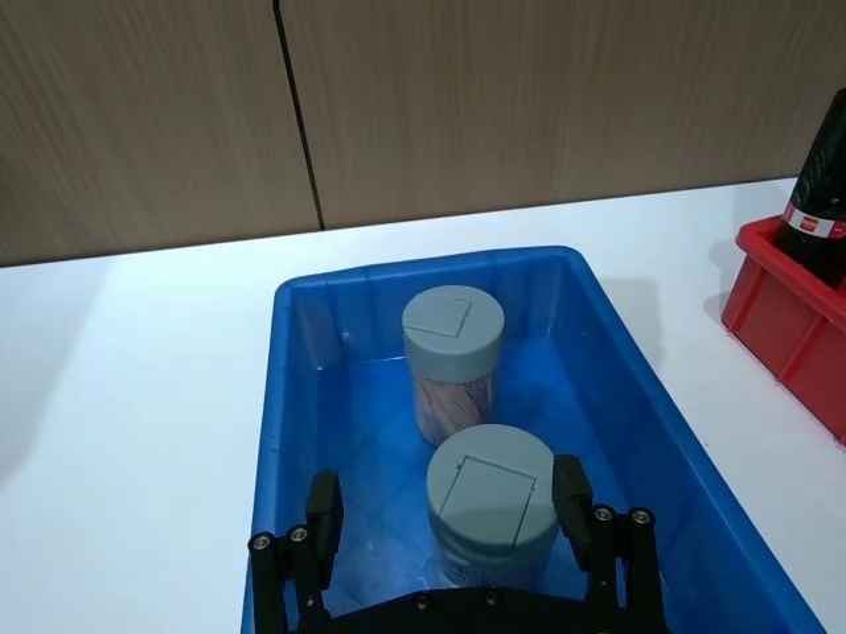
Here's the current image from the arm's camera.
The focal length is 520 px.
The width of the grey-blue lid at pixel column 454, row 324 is 4.3 centimetres.
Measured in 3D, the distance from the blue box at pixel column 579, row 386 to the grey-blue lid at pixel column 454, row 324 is 10.8 centimetres.
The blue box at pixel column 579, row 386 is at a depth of 30.0 centimetres.
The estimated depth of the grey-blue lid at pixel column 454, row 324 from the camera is 23.3 centimetres.
